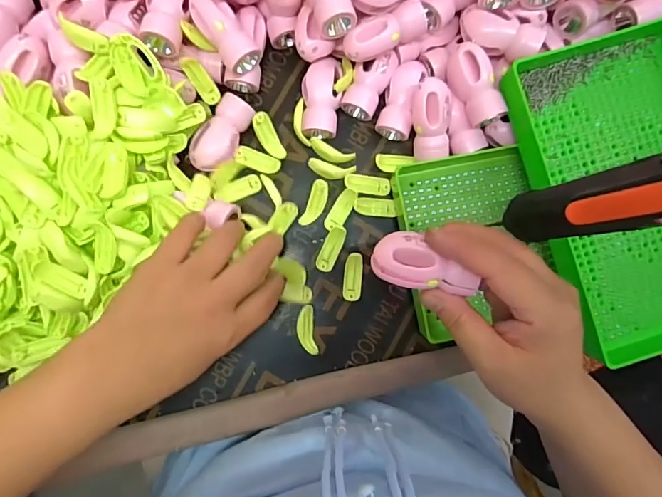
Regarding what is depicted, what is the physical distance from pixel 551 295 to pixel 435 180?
165 mm

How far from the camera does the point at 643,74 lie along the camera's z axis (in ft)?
1.203

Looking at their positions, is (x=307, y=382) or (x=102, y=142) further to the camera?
(x=307, y=382)

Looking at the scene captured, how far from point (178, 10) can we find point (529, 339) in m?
0.342

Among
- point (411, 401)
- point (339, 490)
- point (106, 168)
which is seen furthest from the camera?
point (411, 401)

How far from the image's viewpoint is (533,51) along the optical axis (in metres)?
0.343

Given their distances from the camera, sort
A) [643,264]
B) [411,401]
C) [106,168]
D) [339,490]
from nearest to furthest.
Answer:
[339,490] < [106,168] < [643,264] < [411,401]

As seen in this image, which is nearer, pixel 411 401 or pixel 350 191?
pixel 350 191

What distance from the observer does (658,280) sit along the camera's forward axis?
1.186 ft

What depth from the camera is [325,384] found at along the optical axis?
378 millimetres

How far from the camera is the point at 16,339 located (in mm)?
336

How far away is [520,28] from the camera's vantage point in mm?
348

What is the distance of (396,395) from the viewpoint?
0.424 meters

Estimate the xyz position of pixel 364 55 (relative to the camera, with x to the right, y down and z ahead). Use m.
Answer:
(0.027, -0.154, 0.350)

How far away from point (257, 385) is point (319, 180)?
188 mm

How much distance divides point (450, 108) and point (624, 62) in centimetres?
15.0

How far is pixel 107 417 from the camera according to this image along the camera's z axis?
0.899 feet

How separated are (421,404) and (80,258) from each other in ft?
1.074

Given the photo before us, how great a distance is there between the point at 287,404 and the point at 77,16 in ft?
1.125

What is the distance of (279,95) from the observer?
1.294ft

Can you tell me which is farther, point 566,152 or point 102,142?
point 566,152

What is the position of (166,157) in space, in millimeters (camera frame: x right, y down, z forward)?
(-129, -72, 345)

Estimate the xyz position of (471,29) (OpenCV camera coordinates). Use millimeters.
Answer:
(114, -178, 358)
